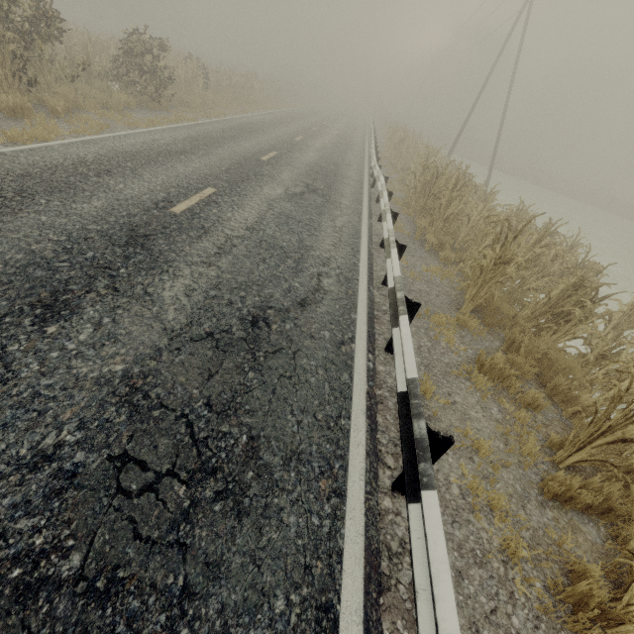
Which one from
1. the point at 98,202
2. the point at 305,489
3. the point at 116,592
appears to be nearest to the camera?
the point at 116,592

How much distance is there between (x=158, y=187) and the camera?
6.36 m

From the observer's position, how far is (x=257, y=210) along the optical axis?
270 inches

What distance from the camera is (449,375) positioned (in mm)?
4621

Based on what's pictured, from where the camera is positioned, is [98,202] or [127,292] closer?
[127,292]

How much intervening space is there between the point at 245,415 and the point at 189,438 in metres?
0.51

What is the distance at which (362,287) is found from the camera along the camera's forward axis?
5660 millimetres

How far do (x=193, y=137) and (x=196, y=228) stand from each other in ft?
23.1

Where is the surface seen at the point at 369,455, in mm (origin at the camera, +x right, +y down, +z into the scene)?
(506, 1344, 3082)

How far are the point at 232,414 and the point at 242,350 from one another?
2.75 ft

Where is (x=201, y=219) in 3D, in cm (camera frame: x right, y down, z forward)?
(-209, -177, 575)

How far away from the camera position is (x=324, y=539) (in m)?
2.37

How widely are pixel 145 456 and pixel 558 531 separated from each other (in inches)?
154

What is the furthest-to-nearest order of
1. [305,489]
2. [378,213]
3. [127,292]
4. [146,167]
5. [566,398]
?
1. [378,213]
2. [146,167]
3. [566,398]
4. [127,292]
5. [305,489]

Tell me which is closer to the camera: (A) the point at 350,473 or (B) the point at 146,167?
(A) the point at 350,473

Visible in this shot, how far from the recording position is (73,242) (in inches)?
165

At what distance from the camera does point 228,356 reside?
343 cm

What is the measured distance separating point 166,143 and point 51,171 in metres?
4.20

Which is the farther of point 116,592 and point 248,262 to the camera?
point 248,262

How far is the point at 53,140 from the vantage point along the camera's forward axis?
751 centimetres
